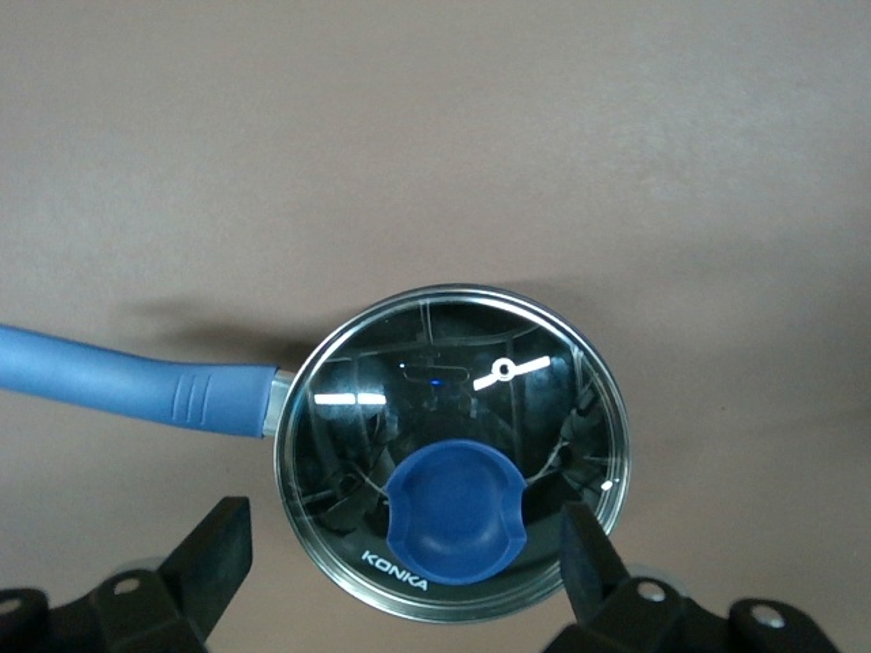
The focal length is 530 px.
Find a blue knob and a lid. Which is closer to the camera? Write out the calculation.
Blue knob: pixel (455, 493), depth ≈ 20.9 cm
Lid: pixel (442, 363), depth ≈ 26.1 cm
Comparison: 20.9 < 26.1
Closer to the camera: blue knob
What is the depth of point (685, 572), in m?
0.36
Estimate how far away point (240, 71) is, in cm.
30.5
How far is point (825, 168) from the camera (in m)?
0.31
